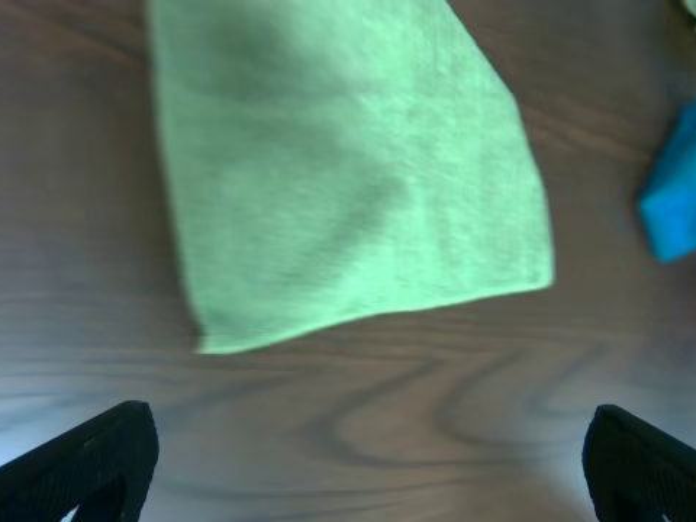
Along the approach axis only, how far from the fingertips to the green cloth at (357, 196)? about 24.1 cm
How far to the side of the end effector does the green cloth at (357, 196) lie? 0.6 cm left
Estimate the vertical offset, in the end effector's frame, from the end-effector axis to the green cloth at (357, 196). 3.0 cm down
